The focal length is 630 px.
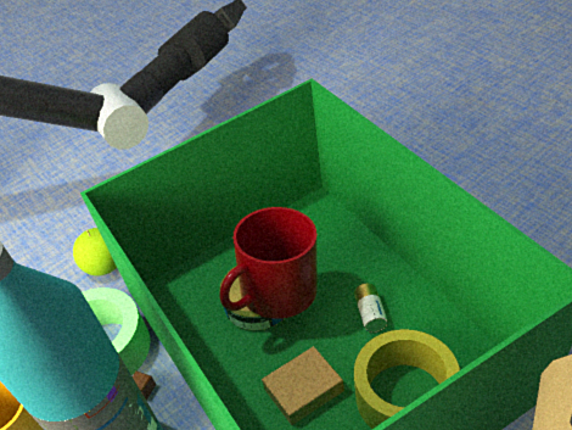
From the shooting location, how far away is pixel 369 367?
2.070 feet

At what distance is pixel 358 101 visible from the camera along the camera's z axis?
101.2cm

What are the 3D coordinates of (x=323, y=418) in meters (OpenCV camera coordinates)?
(0.038, 0.207, 0.634)

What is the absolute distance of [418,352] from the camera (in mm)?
644

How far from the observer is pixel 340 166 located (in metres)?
0.802

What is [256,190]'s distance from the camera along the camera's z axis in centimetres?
81.3

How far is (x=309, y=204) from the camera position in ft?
2.821

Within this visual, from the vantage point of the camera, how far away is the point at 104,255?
0.782 metres

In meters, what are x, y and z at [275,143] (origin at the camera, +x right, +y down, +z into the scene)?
(-0.013, -0.087, 0.787)

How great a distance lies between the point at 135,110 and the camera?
81.2 cm

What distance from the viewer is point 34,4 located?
1.421m

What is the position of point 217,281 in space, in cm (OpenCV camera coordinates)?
(-8.6, 8.3, 78.2)

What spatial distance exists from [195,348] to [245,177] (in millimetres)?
220
